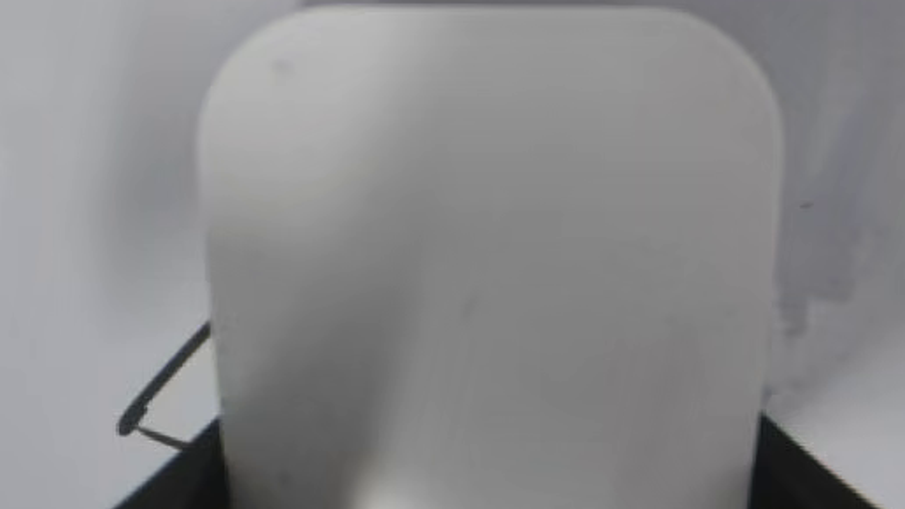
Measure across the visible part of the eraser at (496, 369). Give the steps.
Actual size ≈ 6.1 cm
Opposite edges: (218, 369), (763, 369)
Size in the image = 763 - 218 = 545 px
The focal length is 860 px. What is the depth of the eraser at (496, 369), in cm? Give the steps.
Depth = focal length × actual size / size in the image = 860 × 6.1 / 545 = 9.6 cm
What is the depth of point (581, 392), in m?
0.097
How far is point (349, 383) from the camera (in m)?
0.097
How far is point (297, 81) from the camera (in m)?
0.088
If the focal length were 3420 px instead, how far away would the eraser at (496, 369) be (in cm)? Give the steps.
Depth = focal length × actual size / size in the image = 3420 × 6.1 / 545 = 38.3 cm
